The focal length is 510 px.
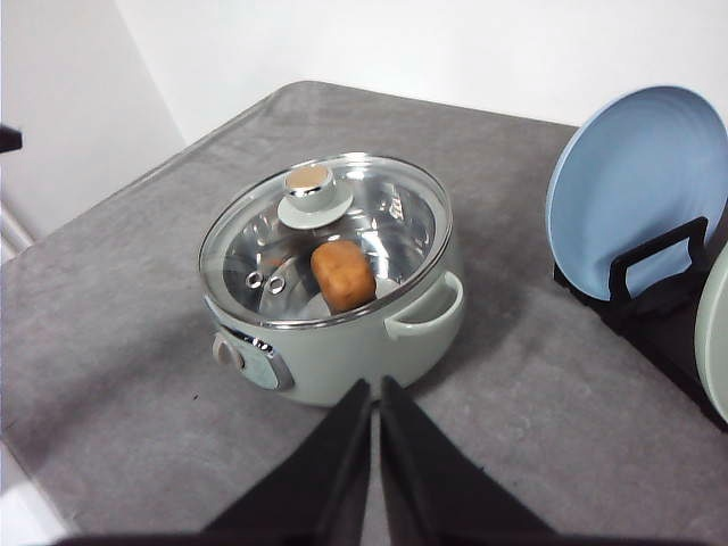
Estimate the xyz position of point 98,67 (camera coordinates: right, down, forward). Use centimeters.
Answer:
(-70.2, -52.0, 131.8)

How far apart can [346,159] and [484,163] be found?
27.7 cm

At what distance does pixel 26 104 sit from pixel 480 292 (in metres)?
1.21

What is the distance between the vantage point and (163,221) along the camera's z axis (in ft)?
2.62

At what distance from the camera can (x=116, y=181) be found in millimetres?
1459

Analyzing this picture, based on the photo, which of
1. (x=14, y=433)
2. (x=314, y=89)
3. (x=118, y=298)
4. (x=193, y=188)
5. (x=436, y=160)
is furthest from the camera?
(x=314, y=89)

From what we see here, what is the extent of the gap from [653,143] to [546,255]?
16.1 centimetres

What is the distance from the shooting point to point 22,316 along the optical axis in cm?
69.7

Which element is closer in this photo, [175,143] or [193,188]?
[193,188]

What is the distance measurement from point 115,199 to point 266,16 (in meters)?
0.48

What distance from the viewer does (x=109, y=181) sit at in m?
1.44

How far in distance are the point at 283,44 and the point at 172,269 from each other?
58.9 cm

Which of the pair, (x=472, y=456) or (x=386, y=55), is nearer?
(x=472, y=456)

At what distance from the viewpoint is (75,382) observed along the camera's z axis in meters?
0.59

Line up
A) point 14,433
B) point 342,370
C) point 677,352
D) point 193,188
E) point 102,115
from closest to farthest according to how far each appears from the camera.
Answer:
point 342,370
point 677,352
point 14,433
point 193,188
point 102,115

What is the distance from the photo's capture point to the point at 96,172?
1403mm

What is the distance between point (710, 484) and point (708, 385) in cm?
9.5

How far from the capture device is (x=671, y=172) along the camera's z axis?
49.6cm

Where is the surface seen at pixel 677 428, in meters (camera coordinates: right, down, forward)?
(0.248, 0.128, 0.423)

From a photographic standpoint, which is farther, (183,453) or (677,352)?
(183,453)

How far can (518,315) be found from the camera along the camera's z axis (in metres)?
0.54

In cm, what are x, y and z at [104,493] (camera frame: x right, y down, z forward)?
(-25.2, 20.7, 48.2)

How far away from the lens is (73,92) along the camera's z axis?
1.29m
